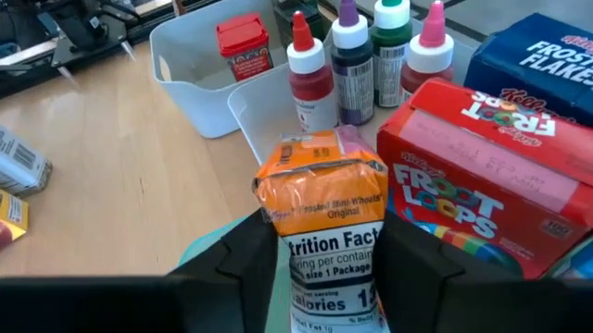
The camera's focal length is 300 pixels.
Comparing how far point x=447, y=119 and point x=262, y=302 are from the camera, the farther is point x=447, y=119.
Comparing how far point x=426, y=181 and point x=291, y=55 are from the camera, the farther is point x=291, y=55.
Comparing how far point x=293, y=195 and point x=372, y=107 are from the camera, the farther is point x=372, y=107.
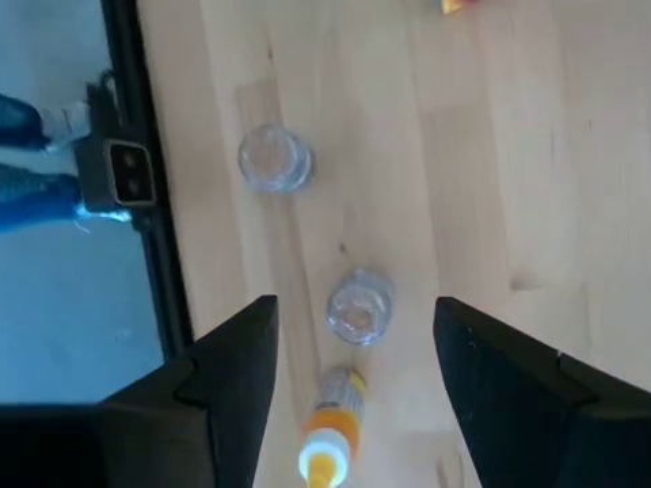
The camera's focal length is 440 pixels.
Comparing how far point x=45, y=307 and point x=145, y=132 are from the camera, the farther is point x=45, y=307.
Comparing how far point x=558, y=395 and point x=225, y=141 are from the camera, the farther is point x=225, y=141.
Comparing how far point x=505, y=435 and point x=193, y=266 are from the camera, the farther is point x=193, y=266.
